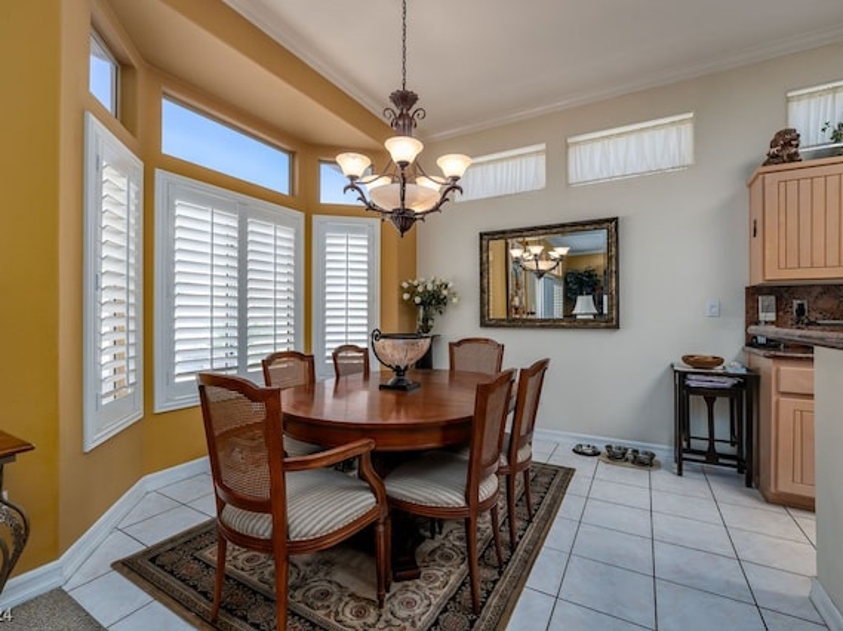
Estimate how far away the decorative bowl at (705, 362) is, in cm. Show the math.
Opposite edges: (681, 360), (724, 362)
Physical size: about 32.8 cm
Apparent size = sqrt((724 - 681)^2 + (362 - 360)^2) = 43 px
Focal length: about 400 px
Distance from the camera = focal length * physical size / apparent size = 400 * 32.8 / 43 = 305.1 cm
